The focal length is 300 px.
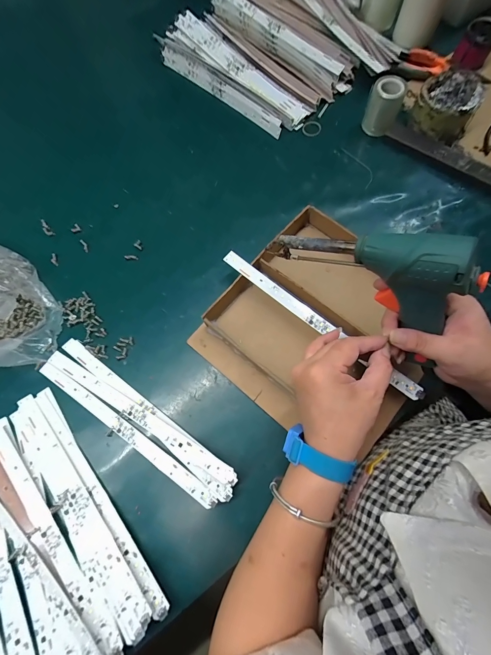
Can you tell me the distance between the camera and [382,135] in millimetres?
493

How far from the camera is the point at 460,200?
1.486ft

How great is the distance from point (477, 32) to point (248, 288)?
58.1 cm

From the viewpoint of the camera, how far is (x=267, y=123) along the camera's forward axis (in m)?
0.51

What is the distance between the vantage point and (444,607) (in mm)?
148

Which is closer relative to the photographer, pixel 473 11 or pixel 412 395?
pixel 412 395

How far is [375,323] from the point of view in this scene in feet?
1.17

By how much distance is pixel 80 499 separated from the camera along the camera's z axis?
34.3 cm

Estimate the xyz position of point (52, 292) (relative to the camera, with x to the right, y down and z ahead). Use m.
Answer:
(-0.281, -0.051, 0.438)

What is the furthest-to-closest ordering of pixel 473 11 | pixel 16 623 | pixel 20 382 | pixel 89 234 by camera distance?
pixel 473 11 > pixel 89 234 > pixel 20 382 > pixel 16 623

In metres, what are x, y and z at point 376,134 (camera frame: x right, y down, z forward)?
(0.217, -0.320, 0.499)

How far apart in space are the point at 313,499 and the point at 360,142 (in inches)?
21.06

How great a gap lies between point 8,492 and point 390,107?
2.414ft

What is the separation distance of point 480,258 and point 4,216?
2.491ft

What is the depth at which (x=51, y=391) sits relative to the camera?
15.54 inches

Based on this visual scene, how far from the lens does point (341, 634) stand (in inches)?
6.95

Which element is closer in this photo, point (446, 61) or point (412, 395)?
point (412, 395)

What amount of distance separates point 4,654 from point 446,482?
0.45 m

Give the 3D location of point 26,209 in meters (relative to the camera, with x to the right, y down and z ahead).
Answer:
(-0.354, -0.191, 0.486)

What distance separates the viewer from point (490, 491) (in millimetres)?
193

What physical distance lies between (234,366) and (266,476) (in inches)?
5.34

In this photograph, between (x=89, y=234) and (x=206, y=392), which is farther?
(x=89, y=234)

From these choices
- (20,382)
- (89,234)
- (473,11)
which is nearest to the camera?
(20,382)
